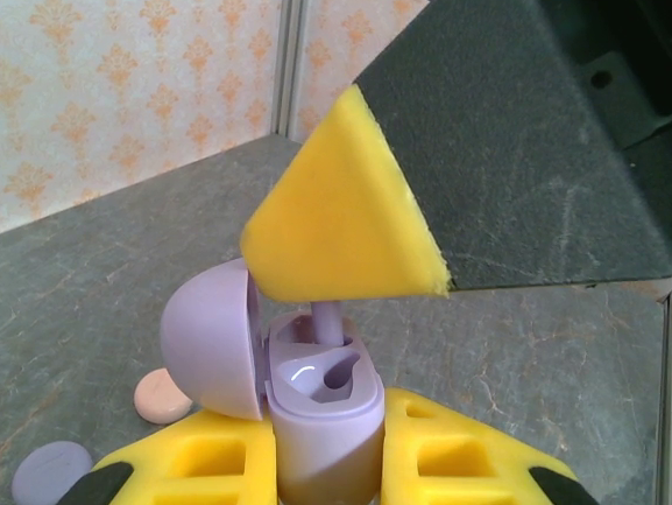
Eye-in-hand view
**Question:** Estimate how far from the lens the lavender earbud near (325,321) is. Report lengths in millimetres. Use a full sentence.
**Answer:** Measured from the camera, the lavender earbud near (325,321) is 89 mm away.

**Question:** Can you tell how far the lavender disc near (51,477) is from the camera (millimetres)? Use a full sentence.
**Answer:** The lavender disc near (51,477) lies at roughly 310 mm from the camera.

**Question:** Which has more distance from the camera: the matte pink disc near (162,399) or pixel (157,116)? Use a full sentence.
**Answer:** Of pixel (157,116) and the matte pink disc near (162,399), the more remote from the camera is pixel (157,116).

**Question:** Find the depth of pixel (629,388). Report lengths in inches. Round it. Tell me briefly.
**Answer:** The camera sees pixel (629,388) at a depth of 20 in.

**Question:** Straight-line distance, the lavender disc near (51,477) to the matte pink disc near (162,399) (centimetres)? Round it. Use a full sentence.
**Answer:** From the lavender disc near (51,477) to the matte pink disc near (162,399) it is 9 cm.

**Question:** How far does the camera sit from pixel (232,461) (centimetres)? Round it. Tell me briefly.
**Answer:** From the lens, pixel (232,461) is about 7 cm away.

